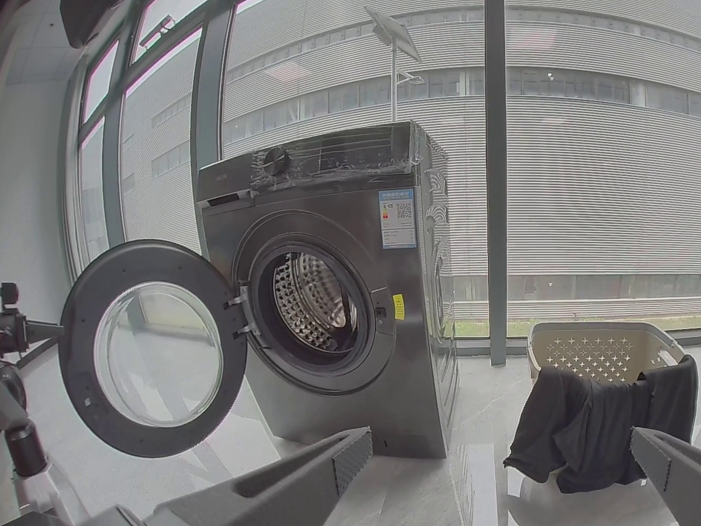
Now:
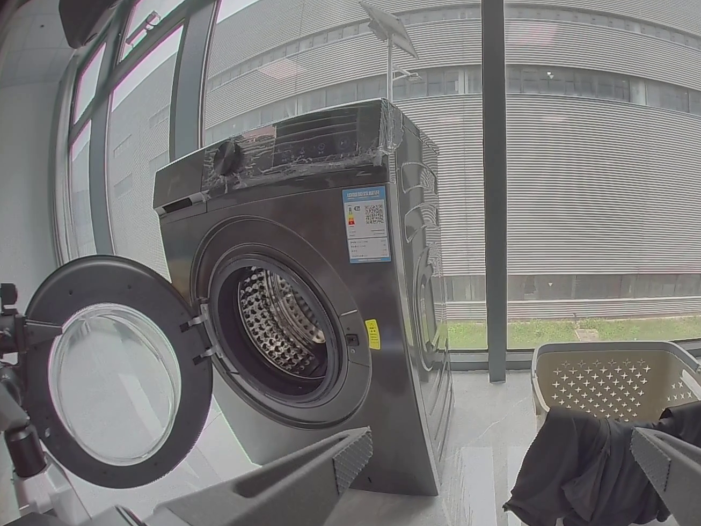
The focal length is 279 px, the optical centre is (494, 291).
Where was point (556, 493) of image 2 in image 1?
[548, 442]
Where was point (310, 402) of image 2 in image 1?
[337, 371]
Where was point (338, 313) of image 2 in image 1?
[370, 290]
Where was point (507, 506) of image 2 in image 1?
[507, 461]
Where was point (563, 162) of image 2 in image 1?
[557, 167]
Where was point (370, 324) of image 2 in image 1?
[397, 298]
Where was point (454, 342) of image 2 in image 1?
[460, 331]
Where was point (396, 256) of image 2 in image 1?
[420, 244]
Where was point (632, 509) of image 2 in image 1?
[616, 467]
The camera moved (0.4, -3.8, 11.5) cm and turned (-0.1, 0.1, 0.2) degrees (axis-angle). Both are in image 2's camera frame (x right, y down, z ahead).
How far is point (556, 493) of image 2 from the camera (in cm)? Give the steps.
Same point in image 1: (548, 442)
Lens distortion: too large to triangulate
Depth ≈ 40.7 cm
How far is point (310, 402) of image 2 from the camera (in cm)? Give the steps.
Same point in image 1: (337, 371)
Lens distortion: too large to triangulate
Depth ≈ 48.5 cm
